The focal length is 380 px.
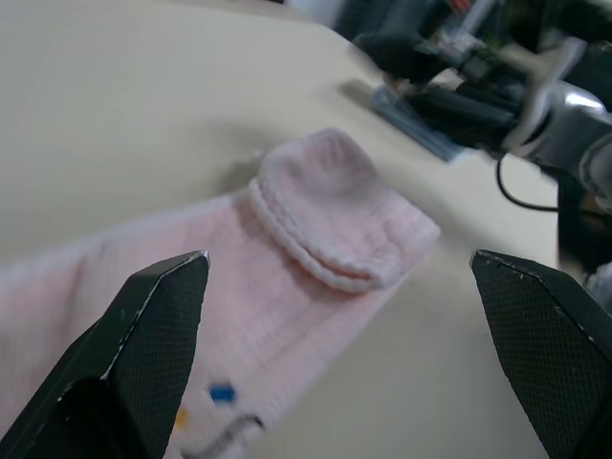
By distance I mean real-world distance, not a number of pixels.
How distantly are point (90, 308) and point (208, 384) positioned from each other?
0.06 metres

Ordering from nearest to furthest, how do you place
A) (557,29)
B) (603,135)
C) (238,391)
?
(238,391) < (557,29) < (603,135)

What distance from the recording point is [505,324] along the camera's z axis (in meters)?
0.09

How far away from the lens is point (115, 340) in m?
0.06

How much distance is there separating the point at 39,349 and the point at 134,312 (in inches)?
3.98

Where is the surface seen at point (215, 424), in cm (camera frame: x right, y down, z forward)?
(-3.4, 7.4, 14.3)

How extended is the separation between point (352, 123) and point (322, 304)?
0.31 metres

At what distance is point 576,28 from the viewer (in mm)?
209

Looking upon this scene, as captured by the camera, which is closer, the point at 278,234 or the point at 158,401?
the point at 158,401

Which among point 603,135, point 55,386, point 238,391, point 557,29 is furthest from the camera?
point 603,135

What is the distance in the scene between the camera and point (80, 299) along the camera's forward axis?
0.509 ft

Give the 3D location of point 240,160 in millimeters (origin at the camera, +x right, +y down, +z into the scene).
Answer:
(-49, -54, 288)

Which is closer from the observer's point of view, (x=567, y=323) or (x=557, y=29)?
(x=567, y=323)

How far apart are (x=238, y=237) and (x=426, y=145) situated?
38.0cm

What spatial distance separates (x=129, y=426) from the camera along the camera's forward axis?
0.199 ft

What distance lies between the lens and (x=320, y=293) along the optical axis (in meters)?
0.22

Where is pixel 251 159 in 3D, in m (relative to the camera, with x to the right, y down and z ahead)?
(-0.042, -0.056, 0.295)

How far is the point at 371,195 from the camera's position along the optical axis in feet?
0.98

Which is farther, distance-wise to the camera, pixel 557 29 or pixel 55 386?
pixel 557 29

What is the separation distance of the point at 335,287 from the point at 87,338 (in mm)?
165

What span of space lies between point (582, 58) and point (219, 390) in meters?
0.29

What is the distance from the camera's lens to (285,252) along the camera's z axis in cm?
22.7

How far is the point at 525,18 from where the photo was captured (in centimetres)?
22.1
